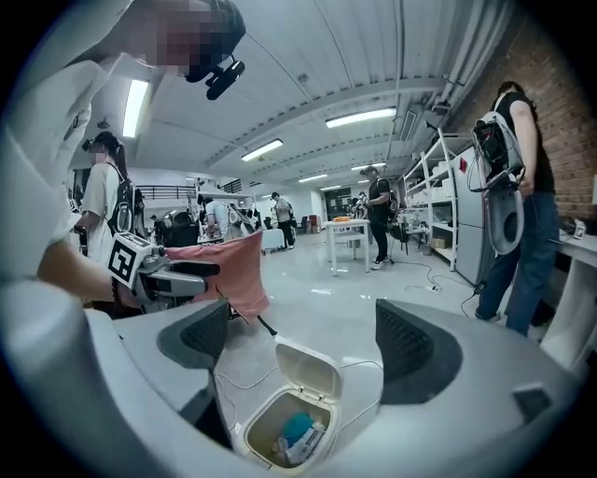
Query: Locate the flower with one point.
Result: This image doesn't seem to have a flower in it.
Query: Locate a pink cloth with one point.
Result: (x=233, y=272)
